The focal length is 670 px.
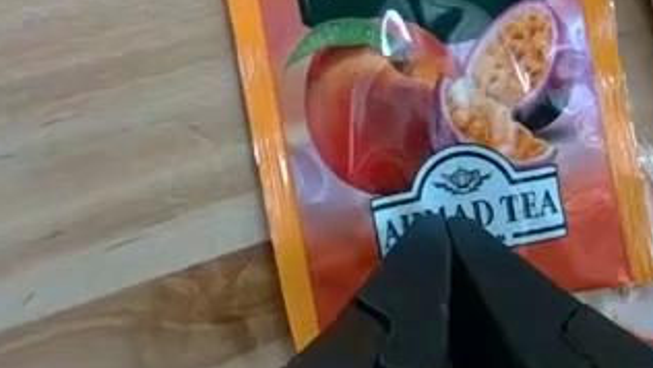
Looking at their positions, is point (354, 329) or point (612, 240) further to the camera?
point (612, 240)

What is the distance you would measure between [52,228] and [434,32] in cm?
5.4

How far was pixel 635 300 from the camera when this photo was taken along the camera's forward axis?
0.318 ft

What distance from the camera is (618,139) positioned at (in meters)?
0.096

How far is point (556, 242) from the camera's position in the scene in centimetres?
9.5

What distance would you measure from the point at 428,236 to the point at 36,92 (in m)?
0.053

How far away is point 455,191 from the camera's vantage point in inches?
3.60

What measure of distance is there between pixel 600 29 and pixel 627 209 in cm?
2.7

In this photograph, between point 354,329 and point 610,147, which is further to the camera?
point 610,147

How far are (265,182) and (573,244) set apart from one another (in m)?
0.045

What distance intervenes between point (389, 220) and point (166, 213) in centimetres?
2.9

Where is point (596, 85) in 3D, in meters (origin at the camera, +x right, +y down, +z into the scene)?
(0.040, -0.015, 0.096)

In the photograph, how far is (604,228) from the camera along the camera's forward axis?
9.6 centimetres

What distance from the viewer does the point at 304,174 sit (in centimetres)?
8.8

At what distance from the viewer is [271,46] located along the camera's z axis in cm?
8.6

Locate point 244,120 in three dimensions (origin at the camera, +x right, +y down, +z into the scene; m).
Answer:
(-0.010, -0.008, 0.086)

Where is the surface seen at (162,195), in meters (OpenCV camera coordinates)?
(-0.020, 0.001, 0.084)

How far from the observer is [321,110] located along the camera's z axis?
88 mm

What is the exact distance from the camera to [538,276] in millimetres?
81

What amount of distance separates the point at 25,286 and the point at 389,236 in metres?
0.045
